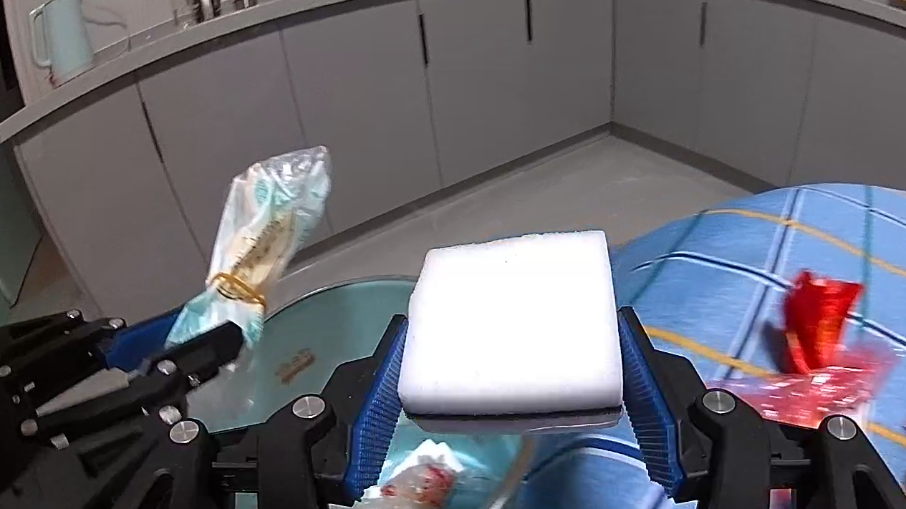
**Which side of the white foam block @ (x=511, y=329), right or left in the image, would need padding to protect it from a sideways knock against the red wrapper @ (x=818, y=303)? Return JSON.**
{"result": "right"}

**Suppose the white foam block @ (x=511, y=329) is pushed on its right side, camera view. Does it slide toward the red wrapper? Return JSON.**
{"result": "no"}

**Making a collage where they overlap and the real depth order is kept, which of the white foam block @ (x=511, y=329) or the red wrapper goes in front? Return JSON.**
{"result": "the white foam block"}

